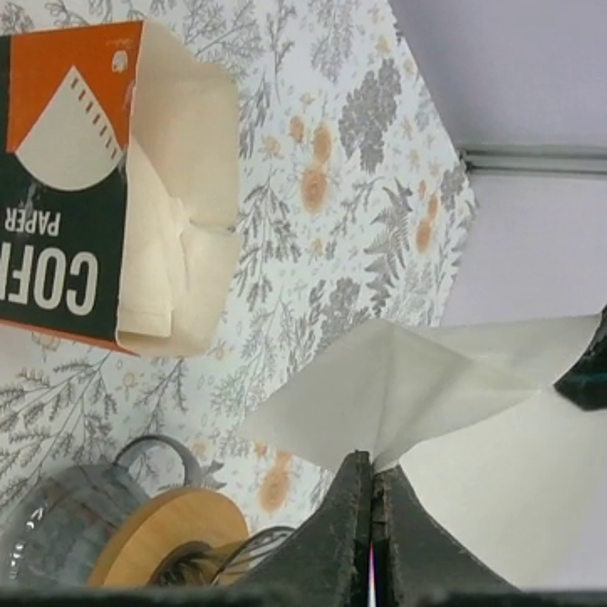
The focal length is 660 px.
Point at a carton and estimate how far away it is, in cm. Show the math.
Position in the image: (91, 180)
Edge pixels: (83, 340), (107, 25)
Span in pixels = sqrt((107 - 83)^2 + (340 - 25)^2) = 316 px
Real span: about 13.0 cm
Depth = focal length * real span / span in pixels = 660 * 13.0 / 316 = 27.2 cm
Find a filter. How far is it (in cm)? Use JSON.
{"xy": [69, 150], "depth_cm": 28.4}
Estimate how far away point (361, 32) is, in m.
0.606
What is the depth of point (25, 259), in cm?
29.9
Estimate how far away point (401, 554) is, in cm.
8.8
